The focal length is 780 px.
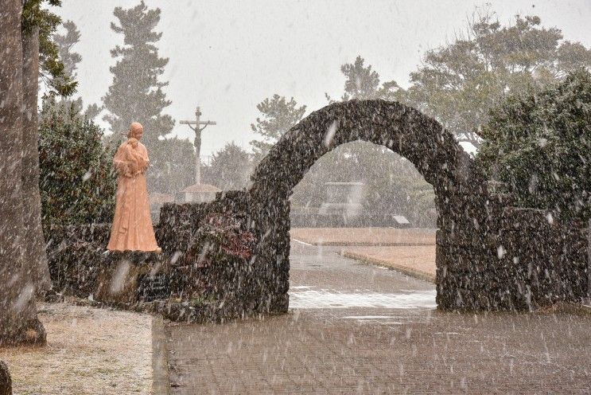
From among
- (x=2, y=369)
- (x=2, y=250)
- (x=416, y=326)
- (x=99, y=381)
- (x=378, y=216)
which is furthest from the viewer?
(x=378, y=216)

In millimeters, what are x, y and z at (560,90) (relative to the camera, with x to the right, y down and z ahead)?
(5402, -2182, 15930)

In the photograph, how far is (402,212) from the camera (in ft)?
187

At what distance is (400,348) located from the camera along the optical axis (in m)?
9.62

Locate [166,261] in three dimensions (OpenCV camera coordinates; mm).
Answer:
(-2169, 1078, 13148)

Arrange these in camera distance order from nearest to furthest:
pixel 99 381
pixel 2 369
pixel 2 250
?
pixel 2 369 < pixel 99 381 < pixel 2 250

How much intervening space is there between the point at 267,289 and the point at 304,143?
2507 millimetres

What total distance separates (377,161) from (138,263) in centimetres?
5114

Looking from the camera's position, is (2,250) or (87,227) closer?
(2,250)

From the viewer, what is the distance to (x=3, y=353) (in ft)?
28.3

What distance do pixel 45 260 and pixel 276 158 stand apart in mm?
4369

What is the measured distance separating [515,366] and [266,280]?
5345 millimetres

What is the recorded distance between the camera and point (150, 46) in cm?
6706

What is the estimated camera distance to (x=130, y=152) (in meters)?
12.9

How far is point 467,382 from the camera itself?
300 inches

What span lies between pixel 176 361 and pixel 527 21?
46574mm

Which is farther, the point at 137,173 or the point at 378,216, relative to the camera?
the point at 378,216

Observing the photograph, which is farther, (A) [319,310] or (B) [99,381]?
(A) [319,310]

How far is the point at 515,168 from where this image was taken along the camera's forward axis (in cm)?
1611

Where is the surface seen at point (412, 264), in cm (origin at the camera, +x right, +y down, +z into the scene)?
(336, 193, 2244)

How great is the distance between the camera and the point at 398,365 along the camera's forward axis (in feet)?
27.9

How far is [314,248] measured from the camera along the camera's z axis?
31.5 meters

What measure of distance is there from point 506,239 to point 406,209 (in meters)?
43.3
